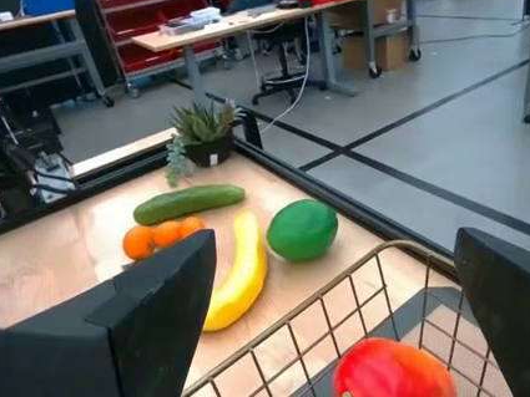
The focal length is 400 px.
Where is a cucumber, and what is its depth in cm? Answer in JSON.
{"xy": [178, 203], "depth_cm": 59.0}
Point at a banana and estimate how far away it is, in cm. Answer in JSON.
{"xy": [235, 296], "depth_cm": 41.0}
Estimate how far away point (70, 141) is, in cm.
333.2
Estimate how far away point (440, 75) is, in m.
3.40
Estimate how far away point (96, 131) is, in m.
3.45
